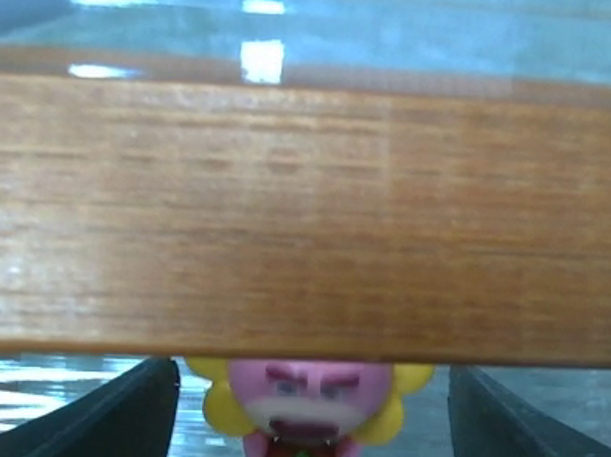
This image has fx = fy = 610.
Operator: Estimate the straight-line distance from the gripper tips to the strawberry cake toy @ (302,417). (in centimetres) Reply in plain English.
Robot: Around 1.7 cm, I'd say.
